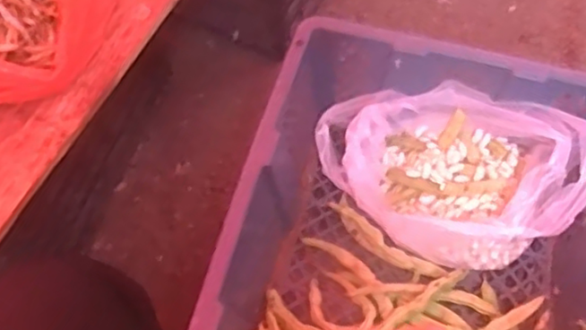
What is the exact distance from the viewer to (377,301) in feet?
2.104

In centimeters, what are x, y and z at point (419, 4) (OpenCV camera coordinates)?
(24.4, -30.9, 119.8)

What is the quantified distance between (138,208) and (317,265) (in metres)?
0.445

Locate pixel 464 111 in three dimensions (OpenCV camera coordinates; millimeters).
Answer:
(185, -57, 673)

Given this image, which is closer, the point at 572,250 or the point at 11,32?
the point at 11,32

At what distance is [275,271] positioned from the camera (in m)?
0.683

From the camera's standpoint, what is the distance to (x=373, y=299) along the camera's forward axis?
2.095 feet

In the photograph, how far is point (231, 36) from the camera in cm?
115.8

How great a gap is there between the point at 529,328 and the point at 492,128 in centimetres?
20.5

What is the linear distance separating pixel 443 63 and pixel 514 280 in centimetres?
24.3

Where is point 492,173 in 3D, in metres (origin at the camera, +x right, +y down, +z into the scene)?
(0.212, 0.009, 0.667)

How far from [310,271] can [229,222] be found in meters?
0.154

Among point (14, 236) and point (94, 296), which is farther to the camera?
point (14, 236)

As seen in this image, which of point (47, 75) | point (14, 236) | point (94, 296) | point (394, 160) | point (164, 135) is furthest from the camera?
point (164, 135)

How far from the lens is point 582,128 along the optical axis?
0.615m

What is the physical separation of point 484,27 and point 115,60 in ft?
2.563

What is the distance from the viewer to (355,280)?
0.656m

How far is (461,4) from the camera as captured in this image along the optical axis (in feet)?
3.918

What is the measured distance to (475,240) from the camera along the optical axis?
2.136 ft

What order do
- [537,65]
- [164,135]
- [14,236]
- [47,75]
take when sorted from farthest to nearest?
1. [164,135]
2. [14,236]
3. [537,65]
4. [47,75]

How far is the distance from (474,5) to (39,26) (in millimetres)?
847

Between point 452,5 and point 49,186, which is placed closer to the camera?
point 49,186

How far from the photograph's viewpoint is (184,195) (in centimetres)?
105.1
